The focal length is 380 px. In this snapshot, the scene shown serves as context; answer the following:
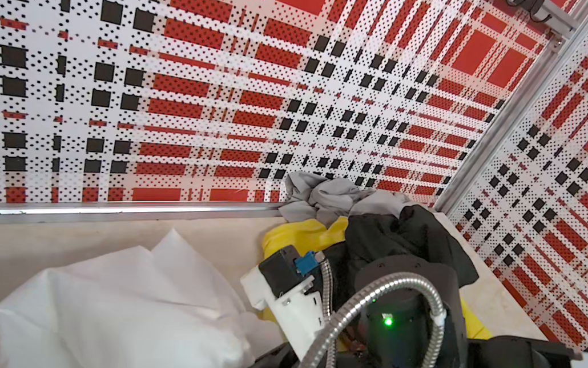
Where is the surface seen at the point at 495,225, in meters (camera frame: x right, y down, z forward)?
(0.479, 0.092, 0.848)

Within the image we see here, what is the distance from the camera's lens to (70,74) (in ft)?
1.547

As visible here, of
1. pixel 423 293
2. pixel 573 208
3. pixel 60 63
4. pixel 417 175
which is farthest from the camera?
pixel 417 175

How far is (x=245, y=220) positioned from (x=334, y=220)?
0.158 metres

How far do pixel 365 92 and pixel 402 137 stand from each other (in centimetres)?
15.8

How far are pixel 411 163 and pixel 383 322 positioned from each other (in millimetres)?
636

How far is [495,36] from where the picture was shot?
0.668 m

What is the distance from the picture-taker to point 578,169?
70.4 centimetres

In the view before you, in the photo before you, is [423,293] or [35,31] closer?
[423,293]

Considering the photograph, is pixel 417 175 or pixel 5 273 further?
pixel 417 175

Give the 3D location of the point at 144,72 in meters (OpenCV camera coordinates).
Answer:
(-0.176, -0.125, 0.502)

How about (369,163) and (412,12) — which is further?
(369,163)

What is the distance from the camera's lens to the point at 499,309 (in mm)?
702

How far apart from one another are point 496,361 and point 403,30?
1.592 ft

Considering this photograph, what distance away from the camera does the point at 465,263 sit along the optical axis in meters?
0.446

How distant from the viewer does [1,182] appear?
52.8 centimetres

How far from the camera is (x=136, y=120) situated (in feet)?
1.769

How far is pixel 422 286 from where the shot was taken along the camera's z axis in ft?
0.752

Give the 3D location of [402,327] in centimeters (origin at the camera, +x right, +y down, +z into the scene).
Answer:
(7.1, 8.7, 23.8)

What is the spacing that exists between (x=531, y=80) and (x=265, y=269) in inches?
29.76

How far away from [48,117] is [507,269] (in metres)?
0.876

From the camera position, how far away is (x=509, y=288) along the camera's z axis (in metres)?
0.811

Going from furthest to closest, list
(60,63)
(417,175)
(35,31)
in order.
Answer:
(417,175), (60,63), (35,31)
